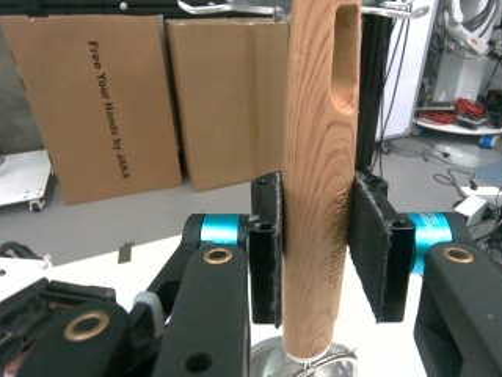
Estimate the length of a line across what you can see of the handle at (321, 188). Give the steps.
Actual span ≈ 1.9 cm
Edges: (284, 186), (350, 190)
Apparent span = √((350 - 284)² + (190 - 186)²) = 66 px
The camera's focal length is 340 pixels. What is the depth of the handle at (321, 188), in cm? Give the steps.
Depth = focal length × actual span / apparent span = 340 × 1.9 / 66 = 9.8 cm
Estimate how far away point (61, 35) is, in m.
1.438
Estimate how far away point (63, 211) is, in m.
1.776
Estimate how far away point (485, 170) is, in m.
2.347
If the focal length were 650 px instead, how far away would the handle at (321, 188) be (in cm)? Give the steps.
Depth = focal length × actual span / apparent span = 650 × 1.9 / 66 = 18.7 cm
